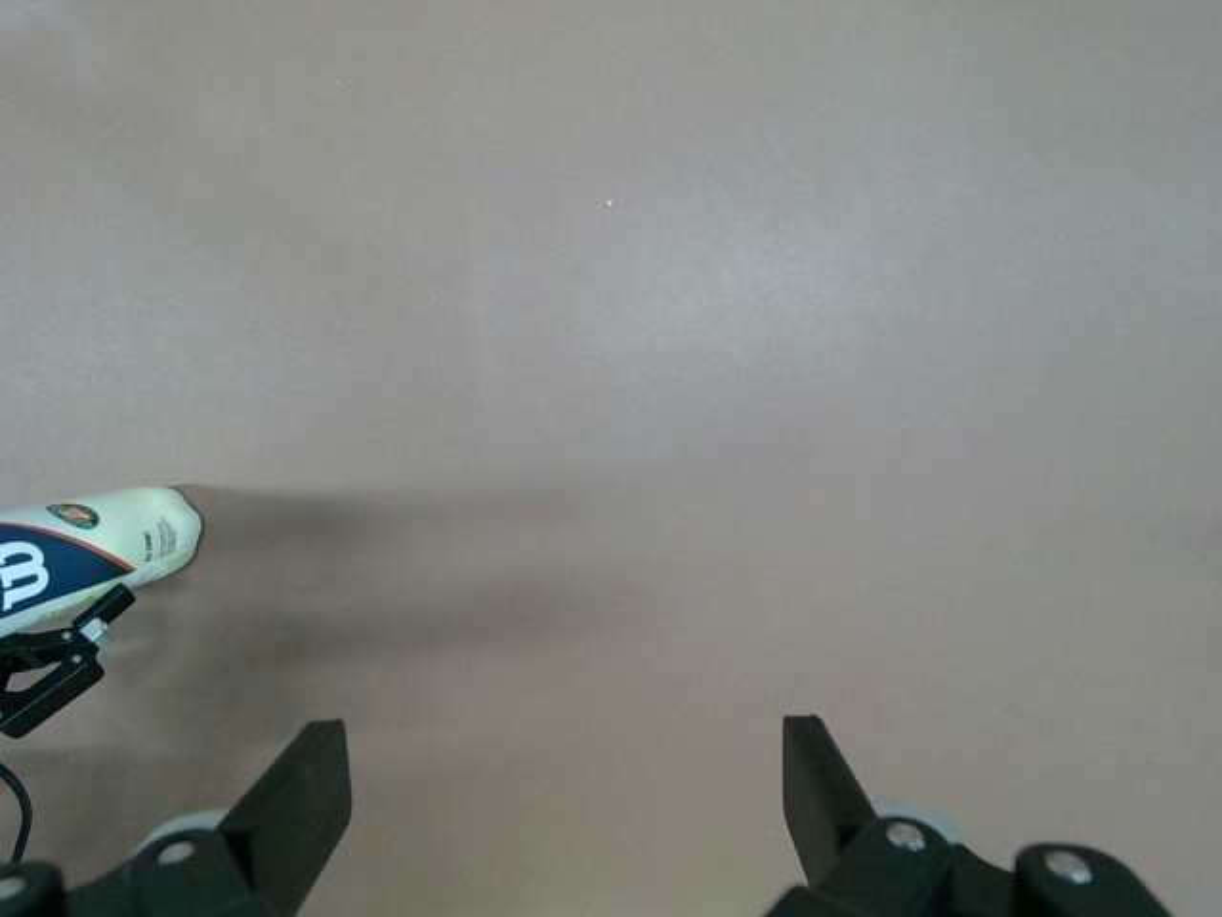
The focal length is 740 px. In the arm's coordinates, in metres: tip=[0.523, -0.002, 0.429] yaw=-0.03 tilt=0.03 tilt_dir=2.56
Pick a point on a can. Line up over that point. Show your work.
Can: pixel (98, 545)
Spot straight below the gripper: (609, 481)
Gap right in the picture ≈ -0.324 m
Gap up in the picture ≈ -0.023 m
Picture right, in the arm's axes = (cos(yaw), sin(yaw)) = (cos(-0.03), sin(-0.03)) = (1.000, -0.030)
Picture up, in the arm's axes = (-sin(yaw), cos(yaw)) = (0.030, 1.000)
Move = gap right × picture right + gap up × picture up = -0.324 × (1.000, -0.030) + (-0.023) × (0.030, 1.000) = (-0.325, -0.013) m
New position = tip + move = (0.523, -0.002) + (-0.325, -0.013) = (0.198, -0.015) m
Distance to move = √((-0.325)² + (-0.013)²) = 0.325 m
Lined up before moving (within 0.02 m)? 0.325 ≥ 0.02, so no
